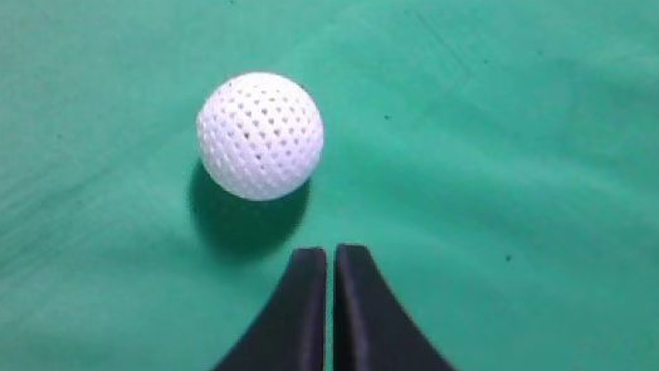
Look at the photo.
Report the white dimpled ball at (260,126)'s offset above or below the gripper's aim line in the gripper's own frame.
Up 11 millimeters

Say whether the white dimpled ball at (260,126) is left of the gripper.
Yes

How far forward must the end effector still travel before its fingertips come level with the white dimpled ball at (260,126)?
63 millimeters

